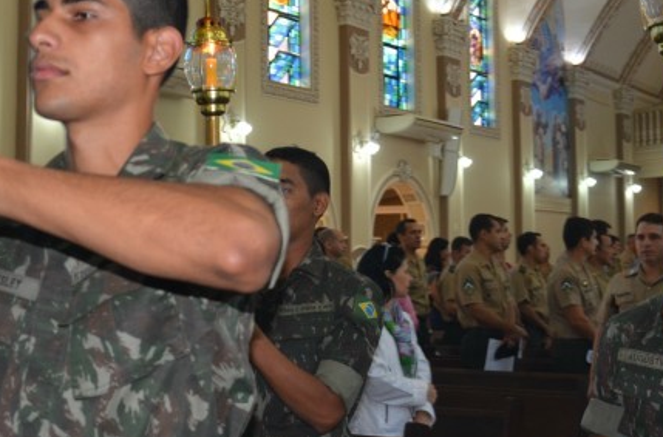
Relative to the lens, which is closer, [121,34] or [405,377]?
[121,34]

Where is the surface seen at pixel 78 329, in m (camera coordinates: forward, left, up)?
(1.31, 0.30, -0.13)

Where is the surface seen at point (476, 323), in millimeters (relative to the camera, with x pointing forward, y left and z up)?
(8281, -1053, -762)

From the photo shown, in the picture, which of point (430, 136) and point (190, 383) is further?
point (430, 136)

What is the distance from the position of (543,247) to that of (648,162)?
11602 mm

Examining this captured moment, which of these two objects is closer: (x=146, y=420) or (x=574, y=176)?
(x=146, y=420)

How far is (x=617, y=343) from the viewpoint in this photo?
8.41 ft

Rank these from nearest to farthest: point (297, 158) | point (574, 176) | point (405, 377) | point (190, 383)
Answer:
point (190, 383) → point (297, 158) → point (405, 377) → point (574, 176)

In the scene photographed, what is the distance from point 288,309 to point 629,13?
17202 millimetres

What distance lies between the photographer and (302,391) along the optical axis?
254 cm

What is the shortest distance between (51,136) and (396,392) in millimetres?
5923

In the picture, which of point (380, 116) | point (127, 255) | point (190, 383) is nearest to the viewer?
point (127, 255)

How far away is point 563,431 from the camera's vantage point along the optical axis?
5.75 meters

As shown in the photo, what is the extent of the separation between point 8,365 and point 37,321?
72 millimetres

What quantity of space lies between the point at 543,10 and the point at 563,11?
6.30ft

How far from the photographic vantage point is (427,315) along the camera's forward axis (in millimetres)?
9633

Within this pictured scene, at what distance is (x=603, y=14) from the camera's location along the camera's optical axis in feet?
59.2

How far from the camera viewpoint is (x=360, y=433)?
4449mm

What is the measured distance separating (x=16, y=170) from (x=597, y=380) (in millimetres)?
1837

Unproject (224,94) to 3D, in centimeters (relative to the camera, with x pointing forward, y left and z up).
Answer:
(378, 36, 42)

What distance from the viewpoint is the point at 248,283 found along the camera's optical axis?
1.18m

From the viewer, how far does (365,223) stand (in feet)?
42.4

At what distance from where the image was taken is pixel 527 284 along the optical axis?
8.89 metres
